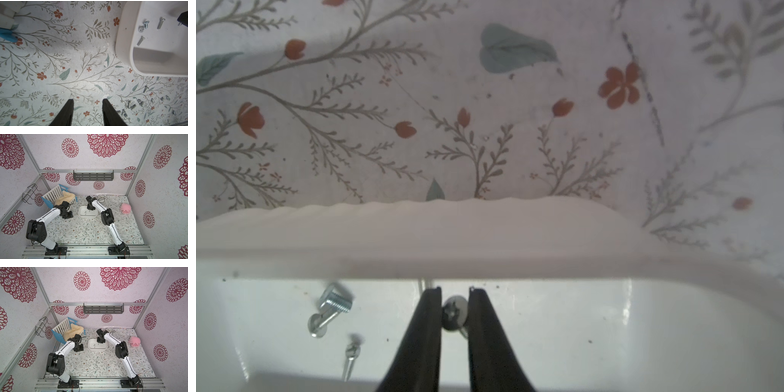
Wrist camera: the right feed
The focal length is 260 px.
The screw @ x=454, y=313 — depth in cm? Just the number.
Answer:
9.5
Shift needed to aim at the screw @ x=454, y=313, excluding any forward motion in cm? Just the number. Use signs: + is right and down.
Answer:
(0.0, 0.3)
